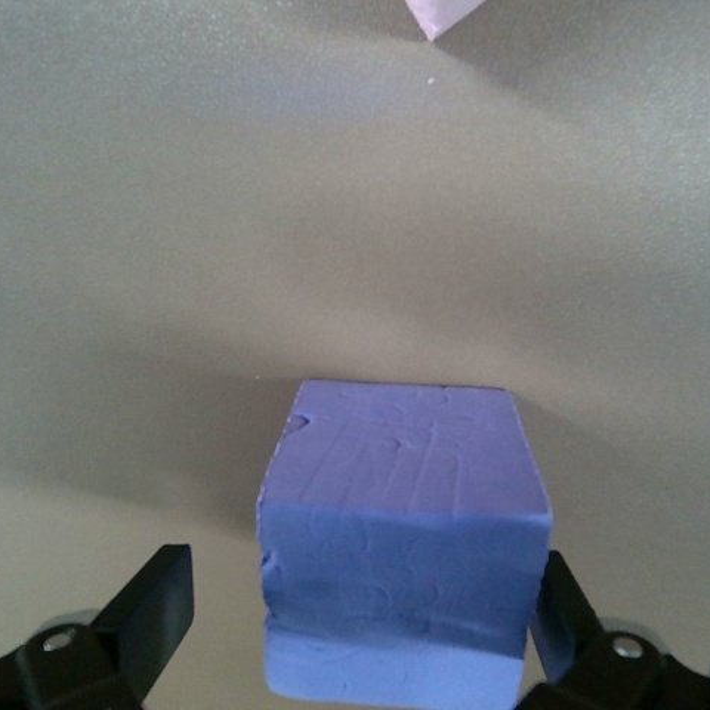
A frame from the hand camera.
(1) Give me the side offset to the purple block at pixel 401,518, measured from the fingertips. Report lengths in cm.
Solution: For the purple block at pixel 401,518: 1.1 centimetres right.
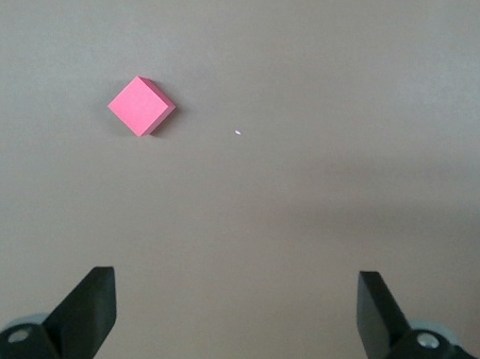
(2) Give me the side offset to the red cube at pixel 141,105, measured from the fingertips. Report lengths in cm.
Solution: For the red cube at pixel 141,105: 15.5 centimetres left.
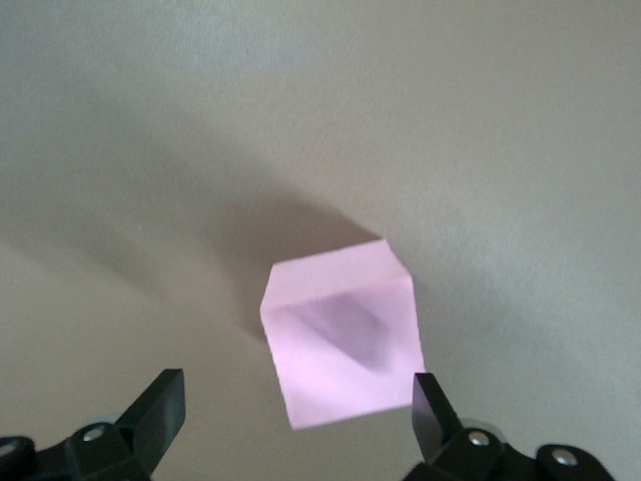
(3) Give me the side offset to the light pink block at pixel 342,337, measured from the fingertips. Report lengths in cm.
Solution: For the light pink block at pixel 342,337: 1.8 centimetres right.
